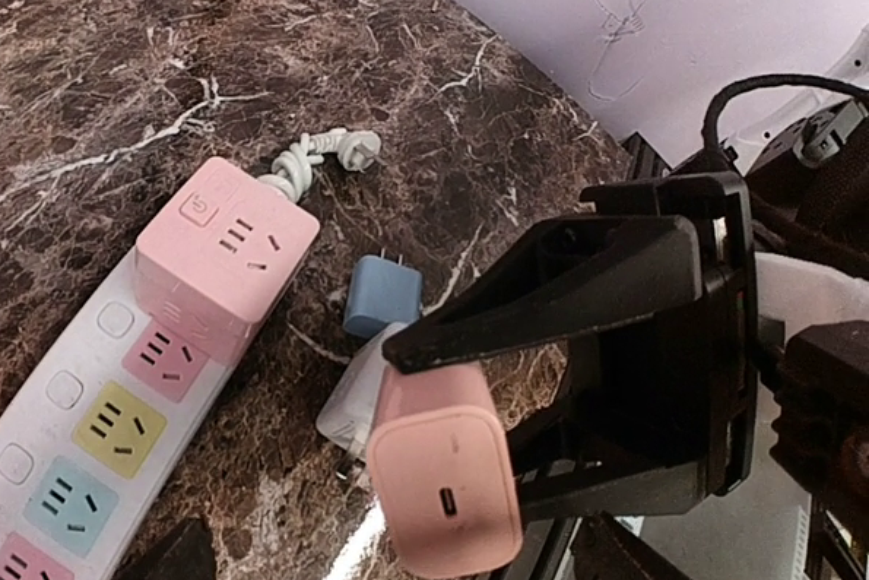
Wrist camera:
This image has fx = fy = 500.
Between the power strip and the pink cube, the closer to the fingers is the pink cube.
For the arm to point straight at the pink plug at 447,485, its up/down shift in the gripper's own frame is 1.2 centimeters up.
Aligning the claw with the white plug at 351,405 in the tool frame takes 2.1 centimeters left and 5.4 centimeters down.
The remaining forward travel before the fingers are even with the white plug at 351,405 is 11.8 centimeters.
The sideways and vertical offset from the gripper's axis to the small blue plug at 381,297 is 0.8 centimeters left and 3.8 centimeters down.
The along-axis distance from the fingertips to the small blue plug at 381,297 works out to 19.8 centimeters.
